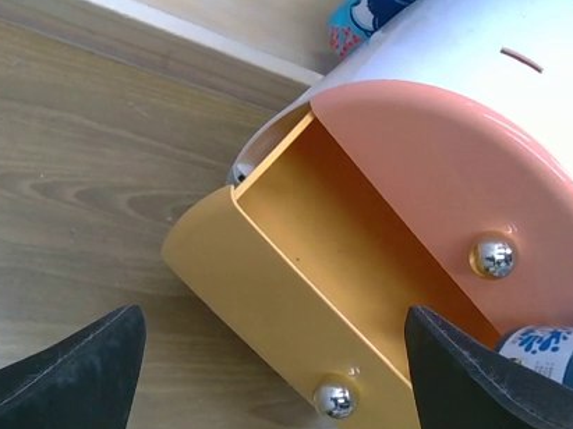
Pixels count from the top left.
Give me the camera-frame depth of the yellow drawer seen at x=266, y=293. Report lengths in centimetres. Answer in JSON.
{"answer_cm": 25.1}
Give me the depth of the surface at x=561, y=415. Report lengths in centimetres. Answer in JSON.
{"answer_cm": 7.4}
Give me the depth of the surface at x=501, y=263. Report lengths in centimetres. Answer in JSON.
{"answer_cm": 24.6}
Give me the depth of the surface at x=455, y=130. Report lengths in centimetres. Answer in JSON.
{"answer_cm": 24.1}
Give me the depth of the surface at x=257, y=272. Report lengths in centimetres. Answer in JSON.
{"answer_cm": 24.5}
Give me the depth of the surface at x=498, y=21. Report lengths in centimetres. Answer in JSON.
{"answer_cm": 28.9}
